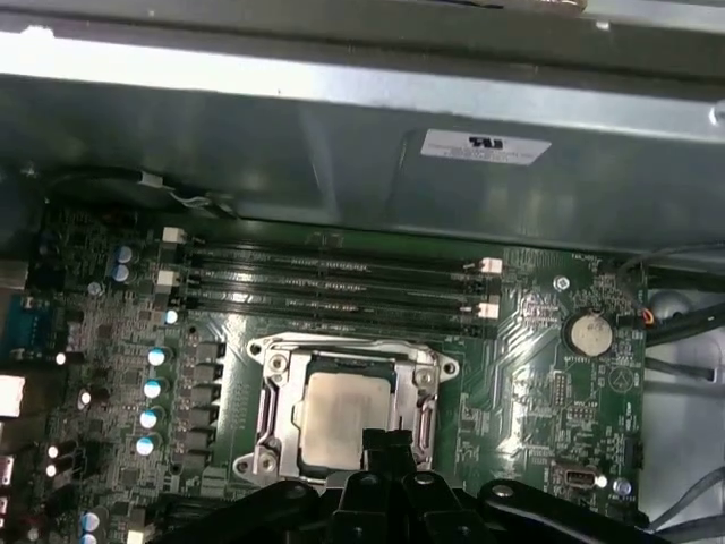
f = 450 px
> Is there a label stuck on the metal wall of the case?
Yes, a white one.
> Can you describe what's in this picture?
A black gripper reaches into an open metal computer case holding a green motherboard with a processor, memory slots, a coin battery and some dark cables.
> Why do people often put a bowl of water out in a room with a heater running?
The evaporating water adds some moisture to the dry air.
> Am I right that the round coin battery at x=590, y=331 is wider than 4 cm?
no
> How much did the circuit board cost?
The photo can't tell me that.
